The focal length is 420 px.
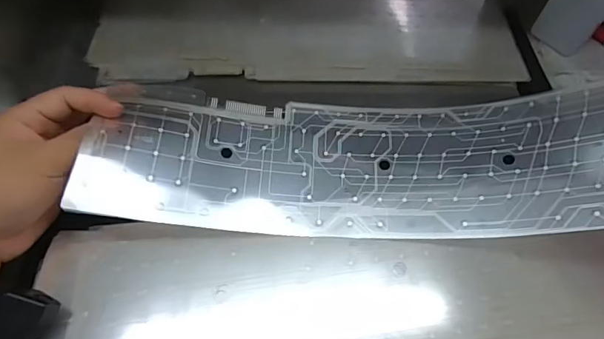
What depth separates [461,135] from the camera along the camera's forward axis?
1.097 feet

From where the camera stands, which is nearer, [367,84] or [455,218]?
[455,218]

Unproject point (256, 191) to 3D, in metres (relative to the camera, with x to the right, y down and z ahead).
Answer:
(-0.034, 0.016, 0.325)

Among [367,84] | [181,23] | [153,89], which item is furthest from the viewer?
[181,23]

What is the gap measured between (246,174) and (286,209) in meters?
0.041

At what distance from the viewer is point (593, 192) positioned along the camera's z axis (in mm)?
277

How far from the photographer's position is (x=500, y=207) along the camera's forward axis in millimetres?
300

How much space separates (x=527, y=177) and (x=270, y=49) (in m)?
0.271

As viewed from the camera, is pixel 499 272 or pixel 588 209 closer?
pixel 588 209

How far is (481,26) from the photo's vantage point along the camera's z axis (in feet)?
1.530

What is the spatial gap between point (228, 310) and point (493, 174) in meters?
0.215

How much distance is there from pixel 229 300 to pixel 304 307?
51mm

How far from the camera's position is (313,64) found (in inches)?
16.66

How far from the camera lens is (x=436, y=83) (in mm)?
427

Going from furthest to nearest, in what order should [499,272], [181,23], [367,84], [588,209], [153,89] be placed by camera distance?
1. [181,23]
2. [367,84]
3. [153,89]
4. [499,272]
5. [588,209]

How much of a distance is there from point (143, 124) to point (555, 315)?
32.4cm

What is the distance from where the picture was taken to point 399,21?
45.7cm

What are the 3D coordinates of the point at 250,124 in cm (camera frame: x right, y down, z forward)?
(-4.1, -3.7, 34.3)

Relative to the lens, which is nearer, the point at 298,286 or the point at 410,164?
the point at 298,286

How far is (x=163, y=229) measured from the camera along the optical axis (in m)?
0.325

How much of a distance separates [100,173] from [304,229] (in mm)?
146

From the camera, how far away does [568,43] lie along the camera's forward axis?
454mm

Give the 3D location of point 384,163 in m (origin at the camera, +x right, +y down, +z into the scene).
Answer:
(0.066, -0.005, 0.335)
